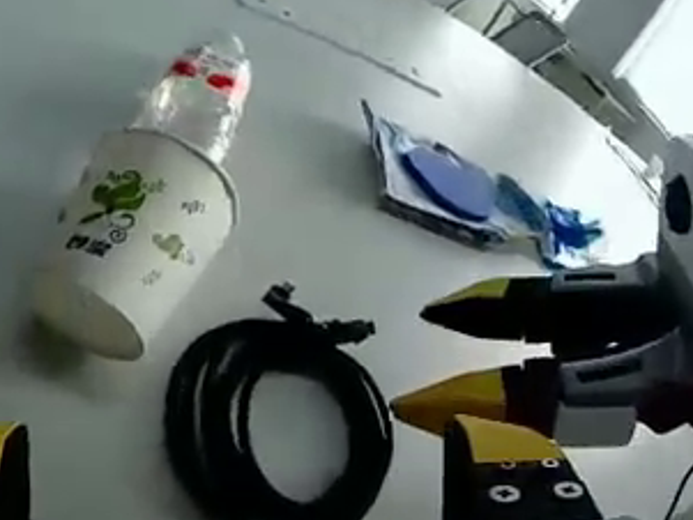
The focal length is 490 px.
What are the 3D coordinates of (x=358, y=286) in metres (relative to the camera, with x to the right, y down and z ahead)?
(0.007, 0.016, 0.300)

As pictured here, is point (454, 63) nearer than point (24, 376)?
No

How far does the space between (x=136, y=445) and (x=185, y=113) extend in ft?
0.53

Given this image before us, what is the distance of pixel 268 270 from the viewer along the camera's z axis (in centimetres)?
26.5

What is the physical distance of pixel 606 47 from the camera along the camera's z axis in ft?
8.29

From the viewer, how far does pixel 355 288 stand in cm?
29.6

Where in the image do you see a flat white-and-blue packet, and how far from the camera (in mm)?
[427,176], 419 mm

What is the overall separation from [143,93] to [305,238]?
0.493 ft

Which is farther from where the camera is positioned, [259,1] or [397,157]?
[259,1]

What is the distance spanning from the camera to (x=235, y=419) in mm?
191

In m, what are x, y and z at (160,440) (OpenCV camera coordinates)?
(-0.072, 0.075, 0.176)

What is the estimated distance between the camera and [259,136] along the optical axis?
0.34m

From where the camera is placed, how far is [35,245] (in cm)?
18.9

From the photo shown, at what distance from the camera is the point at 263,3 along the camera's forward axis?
0.52 m

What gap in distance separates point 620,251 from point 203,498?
2.416ft

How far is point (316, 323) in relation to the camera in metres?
0.24

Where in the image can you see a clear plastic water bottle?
[194, 100]

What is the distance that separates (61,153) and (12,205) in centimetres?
4.9

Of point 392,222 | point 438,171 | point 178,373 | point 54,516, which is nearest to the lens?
point 54,516

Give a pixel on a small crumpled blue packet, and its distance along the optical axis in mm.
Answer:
[553,224], 502 mm
